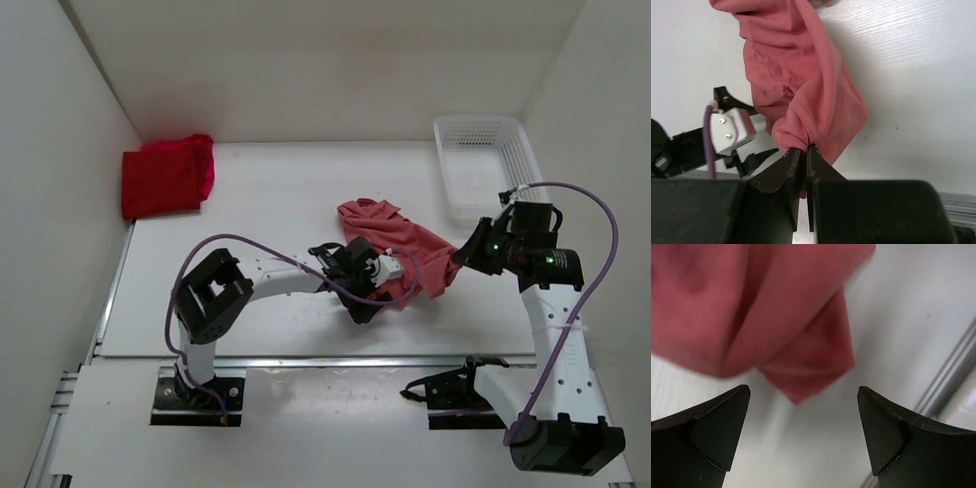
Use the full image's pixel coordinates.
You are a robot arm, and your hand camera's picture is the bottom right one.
> How much farther from the viewer is the surface at x=757, y=412 than the surface at x=673, y=359?
3.6 centimeters
> i need the depth for the salmon t-shirt near x=778, y=310
13.1 centimeters
> Give me the depth of the surface at x=685, y=262.
11.7 centimeters
> Work out whether the surface at x=733, y=373 or the surface at x=704, y=458 is the more distant one.
the surface at x=733, y=373
> How far is the salmon t-shirt near x=778, y=310 to the surface at x=757, y=412?
8.6 centimeters
> What distance is the surface at x=916, y=341 from the camera at?
16.5 centimeters
